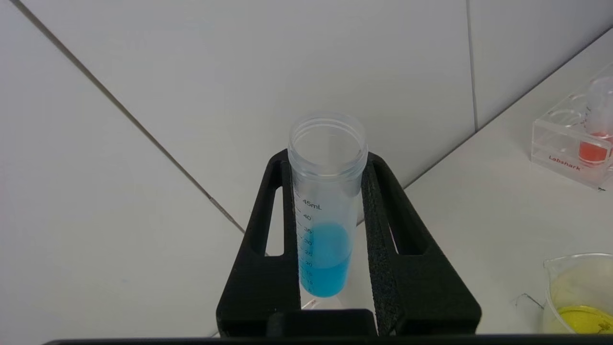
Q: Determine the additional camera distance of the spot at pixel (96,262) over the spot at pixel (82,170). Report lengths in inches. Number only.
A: 1.8
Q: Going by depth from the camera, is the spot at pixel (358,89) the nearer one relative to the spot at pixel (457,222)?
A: yes
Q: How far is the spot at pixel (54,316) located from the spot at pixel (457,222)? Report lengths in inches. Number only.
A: 20.2
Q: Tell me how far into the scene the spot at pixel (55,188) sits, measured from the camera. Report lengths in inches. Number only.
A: 11.1
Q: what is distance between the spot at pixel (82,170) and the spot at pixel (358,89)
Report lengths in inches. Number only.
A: 11.9
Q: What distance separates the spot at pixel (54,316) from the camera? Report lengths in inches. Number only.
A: 13.3
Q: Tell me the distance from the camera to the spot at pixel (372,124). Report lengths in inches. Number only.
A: 16.2
